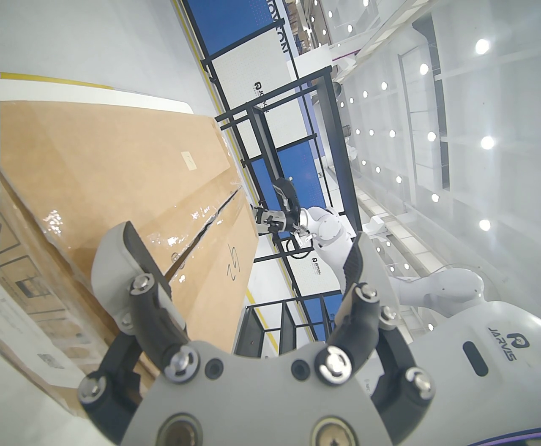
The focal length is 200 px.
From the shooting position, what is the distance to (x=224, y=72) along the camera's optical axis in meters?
2.667

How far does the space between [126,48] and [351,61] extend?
4.656m

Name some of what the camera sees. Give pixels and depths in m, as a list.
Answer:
- box (106, 161): 0.114 m

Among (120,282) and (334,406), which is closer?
(334,406)

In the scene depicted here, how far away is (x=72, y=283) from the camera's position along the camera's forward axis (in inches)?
3.27

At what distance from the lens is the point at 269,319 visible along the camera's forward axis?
7.937ft

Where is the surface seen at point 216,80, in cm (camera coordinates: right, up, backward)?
(-58.0, 201.6, -272.9)

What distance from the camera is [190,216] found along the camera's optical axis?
7.47 inches

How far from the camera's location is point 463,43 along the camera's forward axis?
2734 mm

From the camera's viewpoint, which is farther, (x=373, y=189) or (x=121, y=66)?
(x=373, y=189)

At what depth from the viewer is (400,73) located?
3.874 metres

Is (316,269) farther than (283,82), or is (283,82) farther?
(316,269)

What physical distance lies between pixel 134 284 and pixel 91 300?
0.111ft

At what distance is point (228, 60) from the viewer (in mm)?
2590

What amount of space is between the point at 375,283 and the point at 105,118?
17.6cm

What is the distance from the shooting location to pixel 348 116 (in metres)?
5.443

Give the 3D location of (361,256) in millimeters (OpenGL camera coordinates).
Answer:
(51, -15, -99)

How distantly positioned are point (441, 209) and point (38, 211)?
18.463 ft
